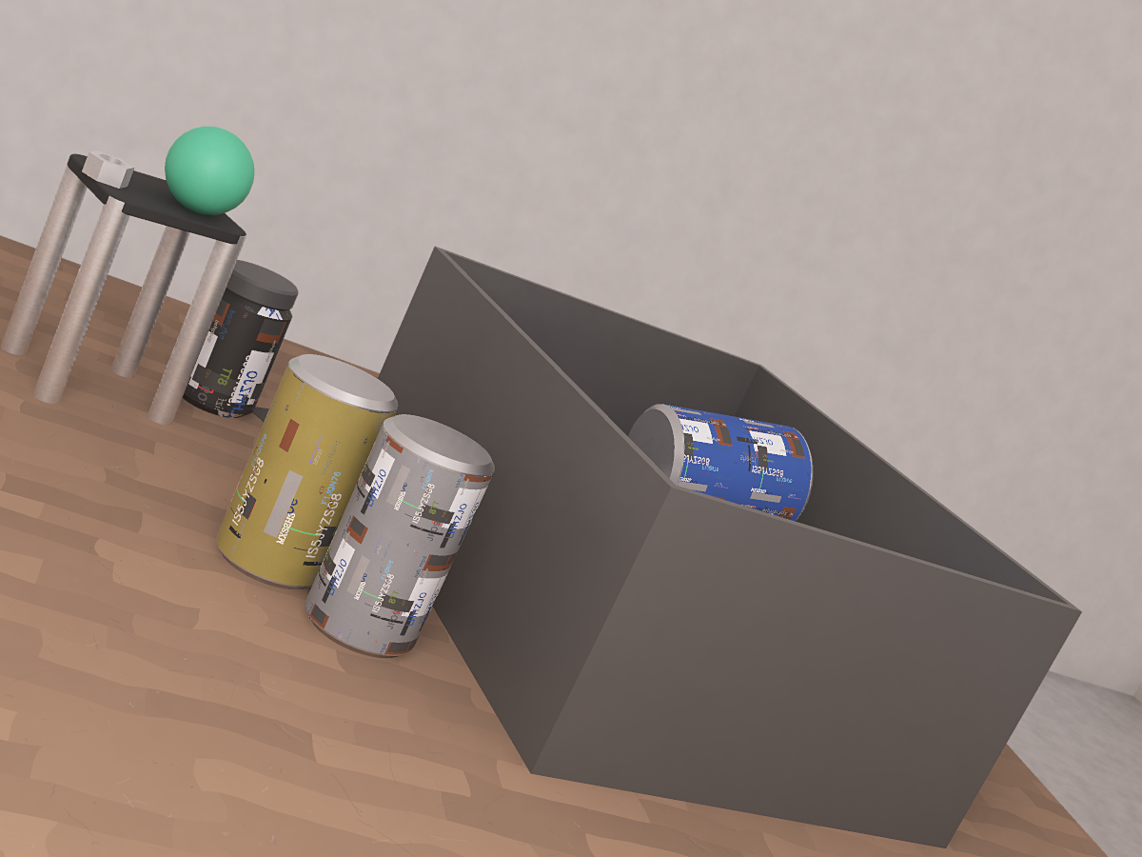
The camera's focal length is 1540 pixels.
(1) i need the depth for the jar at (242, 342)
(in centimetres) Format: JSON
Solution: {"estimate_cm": 107.4}
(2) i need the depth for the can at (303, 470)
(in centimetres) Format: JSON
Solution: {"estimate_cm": 84.8}
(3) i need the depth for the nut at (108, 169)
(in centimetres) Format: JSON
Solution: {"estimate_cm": 96.1}
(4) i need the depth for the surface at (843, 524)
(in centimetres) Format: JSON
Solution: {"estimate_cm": 109.3}
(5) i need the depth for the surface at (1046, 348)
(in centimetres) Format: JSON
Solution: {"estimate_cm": 427.5}
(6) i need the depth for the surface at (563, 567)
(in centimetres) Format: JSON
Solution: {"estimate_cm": 82.3}
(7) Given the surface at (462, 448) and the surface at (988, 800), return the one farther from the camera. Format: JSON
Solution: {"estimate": "surface at (988, 800)"}
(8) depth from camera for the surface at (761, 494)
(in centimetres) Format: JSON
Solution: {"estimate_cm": 100.9}
